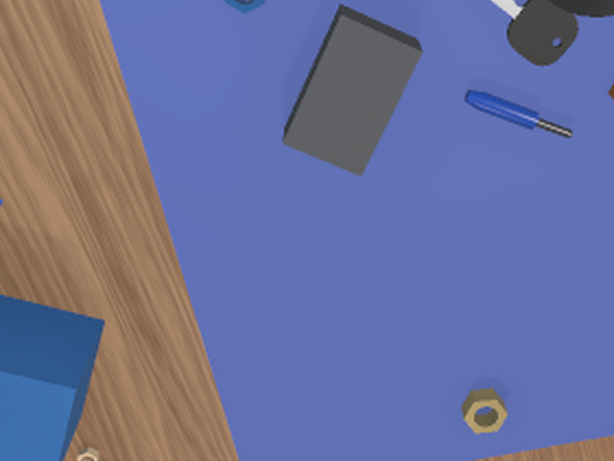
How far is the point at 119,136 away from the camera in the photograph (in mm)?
410

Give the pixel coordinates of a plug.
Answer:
(512, 112)

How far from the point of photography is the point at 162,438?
478 millimetres

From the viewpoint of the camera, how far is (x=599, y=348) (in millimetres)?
452

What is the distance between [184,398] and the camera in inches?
18.43

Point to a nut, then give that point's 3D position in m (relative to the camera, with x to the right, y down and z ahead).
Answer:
(245, 3), at (-0.025, -0.093, 0.378)

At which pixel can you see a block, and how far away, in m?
(350, 90), 0.376 m
